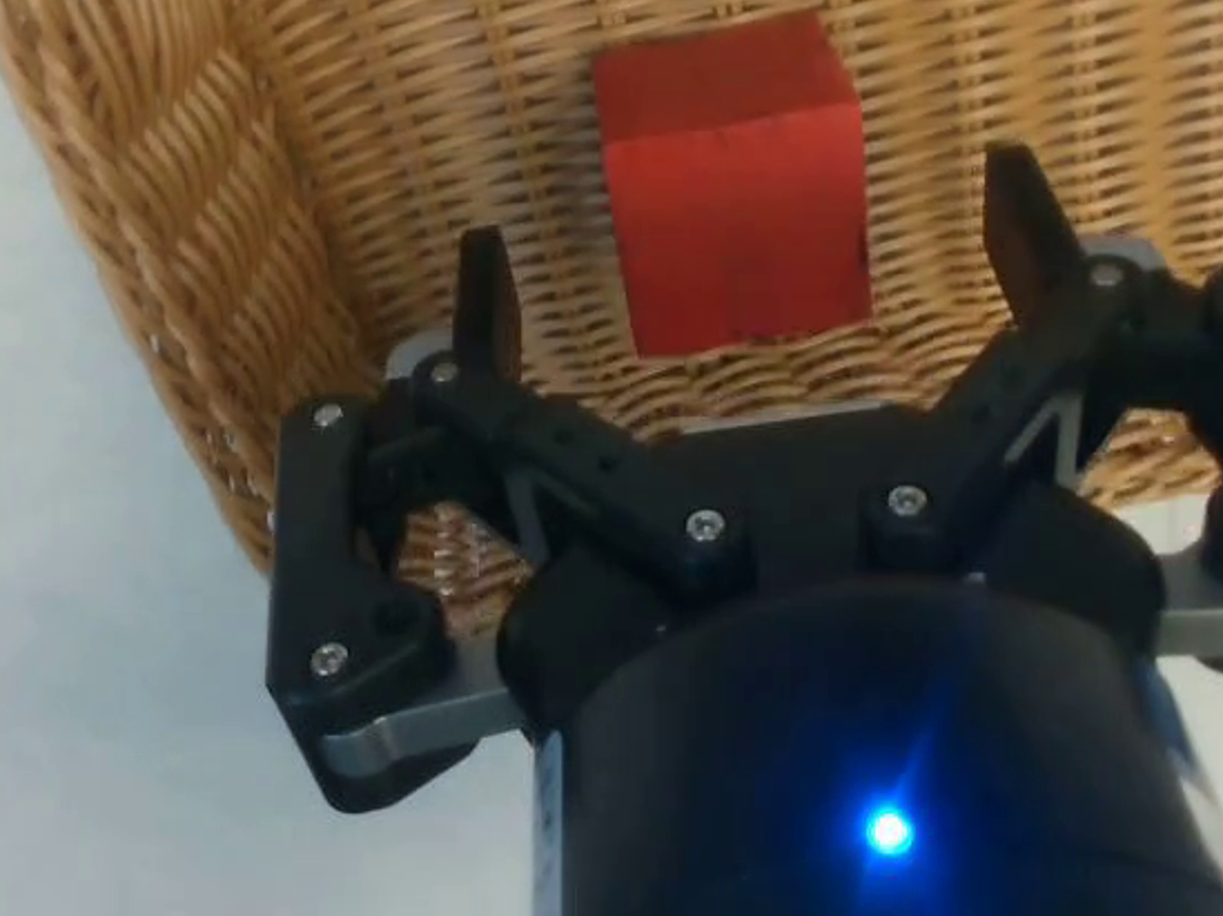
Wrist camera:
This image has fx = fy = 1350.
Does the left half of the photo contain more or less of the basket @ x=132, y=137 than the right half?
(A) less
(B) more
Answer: B
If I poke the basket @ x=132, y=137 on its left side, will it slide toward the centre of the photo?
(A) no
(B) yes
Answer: B
